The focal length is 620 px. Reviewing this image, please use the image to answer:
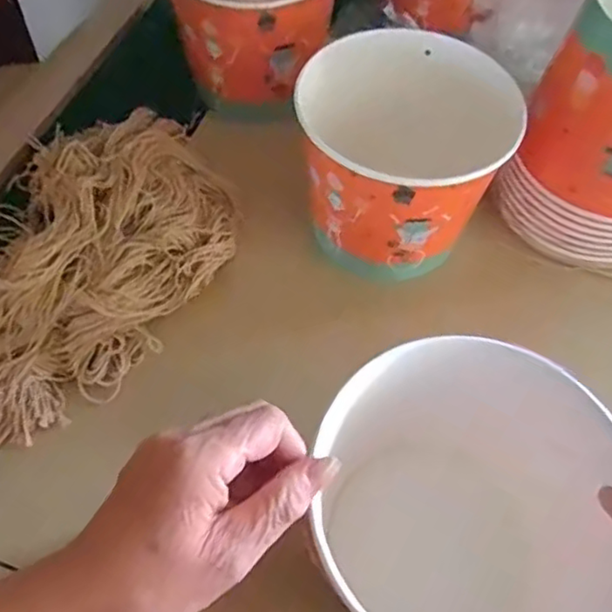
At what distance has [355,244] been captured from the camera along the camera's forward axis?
1.620ft

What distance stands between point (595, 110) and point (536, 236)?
123 millimetres

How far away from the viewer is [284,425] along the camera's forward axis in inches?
11.48

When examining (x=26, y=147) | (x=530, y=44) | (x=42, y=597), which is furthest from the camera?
(x=530, y=44)

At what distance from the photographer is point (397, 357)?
0.34 metres

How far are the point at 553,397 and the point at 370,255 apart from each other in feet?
0.60

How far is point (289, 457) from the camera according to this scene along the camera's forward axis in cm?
29.4

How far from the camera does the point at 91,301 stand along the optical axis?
0.46m

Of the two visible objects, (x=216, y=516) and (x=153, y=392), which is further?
(x=153, y=392)

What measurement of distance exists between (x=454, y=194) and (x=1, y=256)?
36.2 centimetres

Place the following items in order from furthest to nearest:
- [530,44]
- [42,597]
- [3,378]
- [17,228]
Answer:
[530,44], [17,228], [3,378], [42,597]

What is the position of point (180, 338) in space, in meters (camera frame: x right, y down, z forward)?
(-0.096, 0.025, 0.479)

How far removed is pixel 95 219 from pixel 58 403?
5.54 inches

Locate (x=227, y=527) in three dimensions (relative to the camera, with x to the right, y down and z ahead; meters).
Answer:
(-0.033, 0.094, 0.264)

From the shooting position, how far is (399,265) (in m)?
0.50

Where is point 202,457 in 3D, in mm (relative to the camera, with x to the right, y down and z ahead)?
(-44, 64, 264)

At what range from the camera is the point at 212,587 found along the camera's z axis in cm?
25.9

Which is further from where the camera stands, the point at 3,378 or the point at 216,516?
the point at 3,378

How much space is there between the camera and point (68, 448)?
440 millimetres

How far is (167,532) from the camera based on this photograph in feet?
0.84

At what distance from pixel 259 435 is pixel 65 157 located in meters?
0.34

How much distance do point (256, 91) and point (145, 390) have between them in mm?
288

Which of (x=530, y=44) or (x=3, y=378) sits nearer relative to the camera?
(x=3, y=378)
